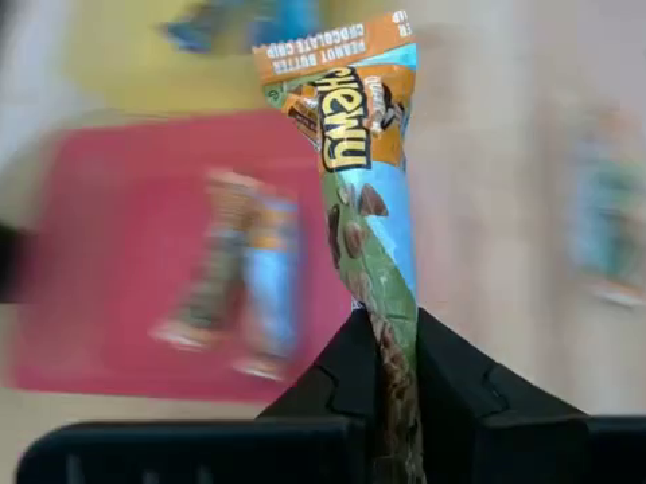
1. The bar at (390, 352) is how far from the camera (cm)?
Depth: 8.3 centimeters.
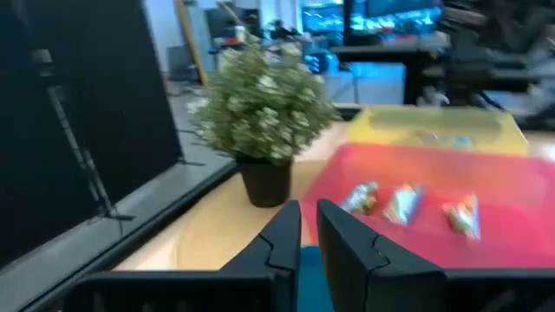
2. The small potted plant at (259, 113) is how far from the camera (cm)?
Depth: 32.4 centimeters.
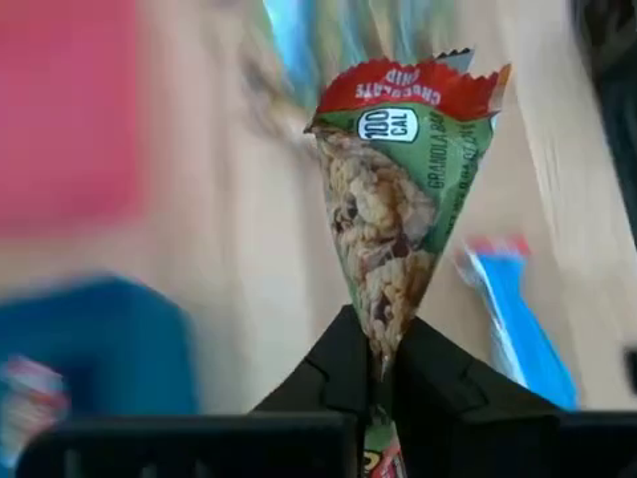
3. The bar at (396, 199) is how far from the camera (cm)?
Depth: 8.2 centimeters.
